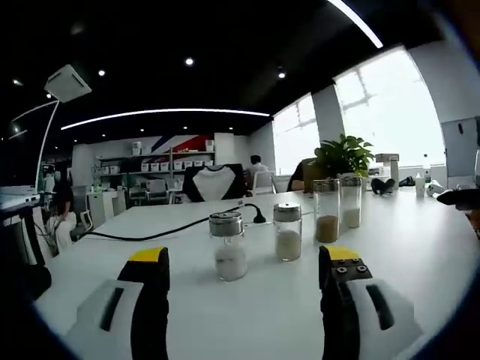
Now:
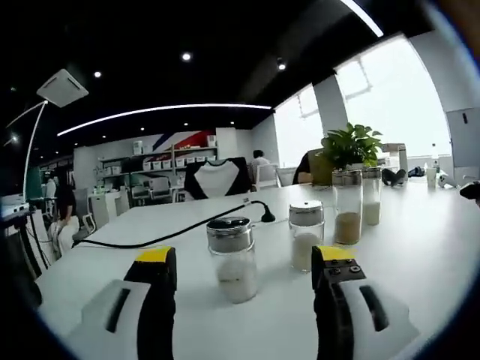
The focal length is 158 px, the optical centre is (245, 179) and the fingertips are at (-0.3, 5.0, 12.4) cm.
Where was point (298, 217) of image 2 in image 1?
[280, 214]
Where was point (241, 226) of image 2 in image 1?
[235, 217]
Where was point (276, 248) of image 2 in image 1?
[263, 243]
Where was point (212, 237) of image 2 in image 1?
[213, 224]
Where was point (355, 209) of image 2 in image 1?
[334, 213]
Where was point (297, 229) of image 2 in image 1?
[280, 226]
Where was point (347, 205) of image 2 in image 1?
[326, 209]
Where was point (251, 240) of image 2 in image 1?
[242, 229]
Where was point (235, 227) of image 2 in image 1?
[230, 218]
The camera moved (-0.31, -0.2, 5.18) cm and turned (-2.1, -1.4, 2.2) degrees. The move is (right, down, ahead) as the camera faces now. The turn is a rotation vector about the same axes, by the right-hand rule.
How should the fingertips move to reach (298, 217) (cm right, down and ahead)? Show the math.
Match in image 1: (280, 214)
Lens distortion: too large to triangulate
Depth by eye ≈ 17.1 cm
Right of the camera ≈ 6.1 cm
Down from the camera ≈ 4.3 cm
From the fingertips = (right, down, depth) − fingertips = (6.1, 4.3, 17.1) − (-0.3, 5.0, 12.4) = (6.4, -0.7, 4.7) cm
Would the fingertips close on that exact spot? no
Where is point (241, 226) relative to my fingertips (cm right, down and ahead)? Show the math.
Match in image 1: (235, 217)
Lens distortion: small
Without the rotation = (235, 217) rotated by (2.1, 1.4, -2.2) degrees = (240, 211)
Shift in y = 211 − 226 = -15 px
Pixels from centre = 211 − 179 = 32 px
Depth = (focal length × move down − pixels from centre × move ahead) ÷ shift = (158 × (-0.2) − 32 × 5.18) ÷ (-15) = (-31.6 − 165.76) ÷ (-15) = -197.36 ÷ (-15) = 13.2 cm
Right of the camera = (x − centre x) × depth ÷ focal length = (241 − 245) × 13.2 ÷ 158 = -0.3 cm
Down from the camera = (y − centre y) × depth ÷ focal length = (226 − 179) × 13.2 ÷ 158 = 3.9 cm
From the fingertips = (right, down, depth) − fingertips = (-0.3, 3.9, 13.2) − (-0.3, 5.0, 12.4) = (0.0, -1.1, 0.8) cm
Would the fingertips close on that exact spot? maybe
